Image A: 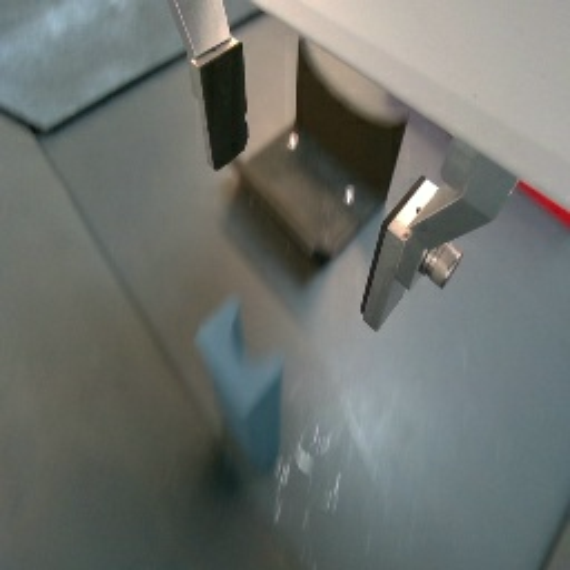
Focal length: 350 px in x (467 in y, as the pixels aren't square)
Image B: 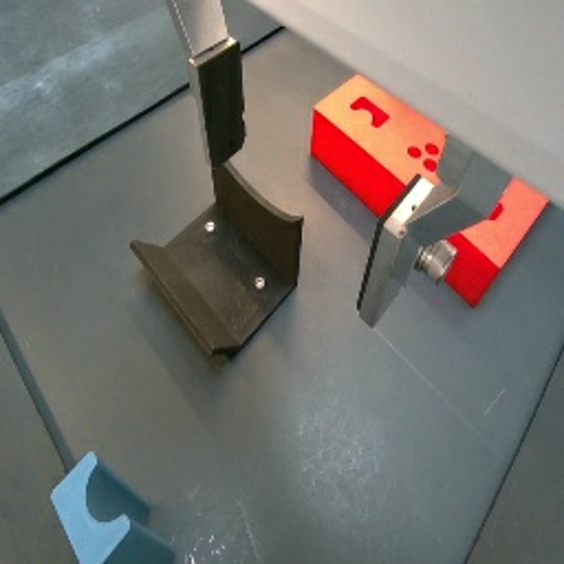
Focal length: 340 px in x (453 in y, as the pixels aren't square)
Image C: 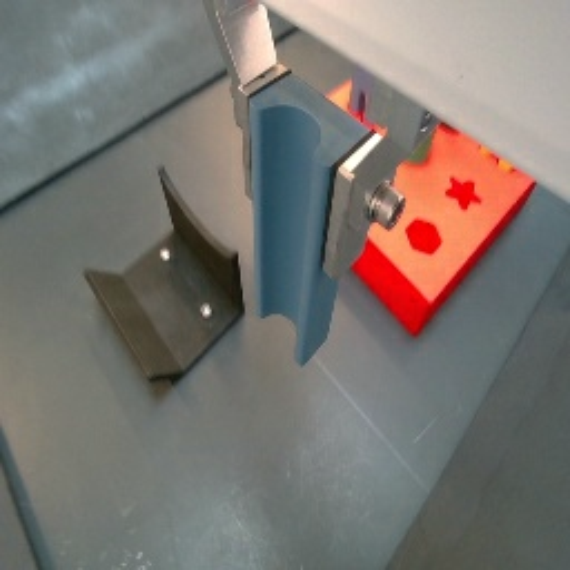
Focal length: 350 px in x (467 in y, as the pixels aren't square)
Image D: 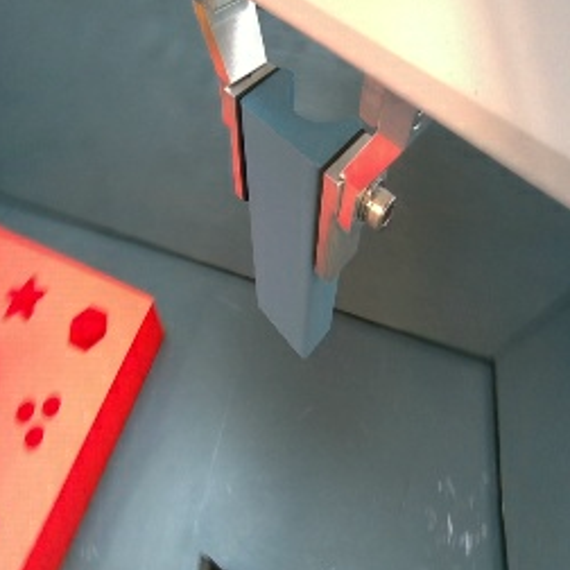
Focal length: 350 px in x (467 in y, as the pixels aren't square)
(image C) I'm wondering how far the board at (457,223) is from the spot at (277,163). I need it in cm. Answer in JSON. {"result_cm": 28}
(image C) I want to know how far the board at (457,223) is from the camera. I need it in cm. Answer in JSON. {"result_cm": 35}
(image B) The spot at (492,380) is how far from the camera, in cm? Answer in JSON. {"result_cm": 30}
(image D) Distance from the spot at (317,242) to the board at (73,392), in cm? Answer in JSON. {"result_cm": 25}
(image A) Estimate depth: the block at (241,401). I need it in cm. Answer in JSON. {"result_cm": 15}
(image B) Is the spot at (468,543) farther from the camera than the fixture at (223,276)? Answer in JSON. {"result": false}
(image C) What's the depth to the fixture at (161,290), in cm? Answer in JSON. {"result_cm": 37}
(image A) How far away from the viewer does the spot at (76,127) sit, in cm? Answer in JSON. {"result_cm": 38}
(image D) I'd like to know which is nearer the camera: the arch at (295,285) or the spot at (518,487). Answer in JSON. {"result": "arch at (295,285)"}
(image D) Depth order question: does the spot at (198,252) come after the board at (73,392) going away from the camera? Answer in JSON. {"result": true}
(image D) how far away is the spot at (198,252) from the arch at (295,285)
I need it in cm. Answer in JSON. {"result_cm": 27}
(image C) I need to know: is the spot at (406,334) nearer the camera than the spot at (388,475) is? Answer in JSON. {"result": false}
